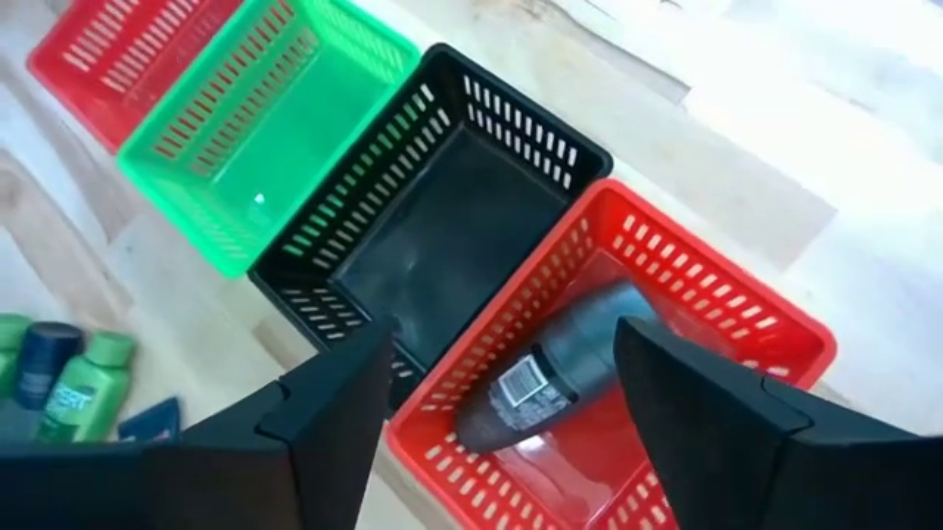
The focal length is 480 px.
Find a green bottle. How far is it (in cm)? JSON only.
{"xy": [90, 390], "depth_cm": 28.5}
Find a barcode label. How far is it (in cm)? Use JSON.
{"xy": [522, 382], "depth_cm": 22.4}
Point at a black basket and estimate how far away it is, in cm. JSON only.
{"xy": [466, 170], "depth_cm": 28.6}
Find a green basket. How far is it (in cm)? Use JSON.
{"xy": [233, 149], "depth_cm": 31.7}
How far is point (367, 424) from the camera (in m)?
0.087
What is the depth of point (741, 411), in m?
0.066
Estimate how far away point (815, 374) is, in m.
0.179
